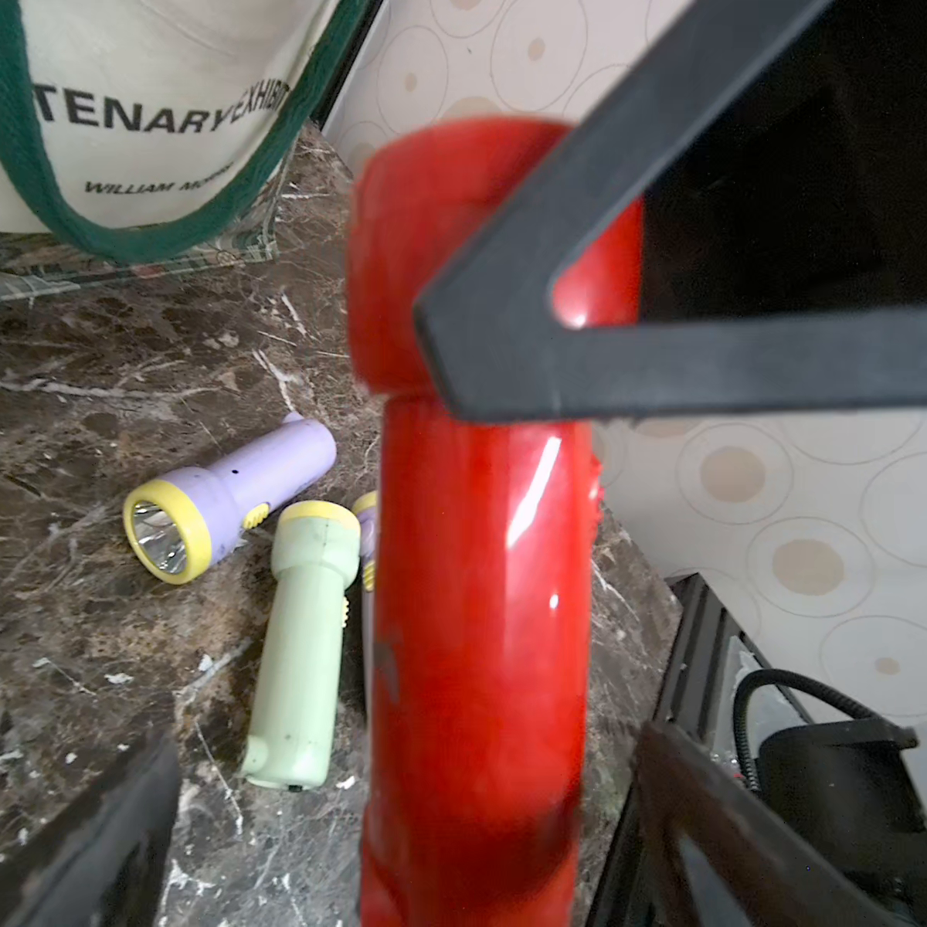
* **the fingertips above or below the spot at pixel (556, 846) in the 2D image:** above
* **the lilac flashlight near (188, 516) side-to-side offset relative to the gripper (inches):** left by 4
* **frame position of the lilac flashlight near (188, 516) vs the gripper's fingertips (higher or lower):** higher
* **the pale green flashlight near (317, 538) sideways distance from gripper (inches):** left by 2
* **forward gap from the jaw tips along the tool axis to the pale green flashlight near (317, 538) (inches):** 6
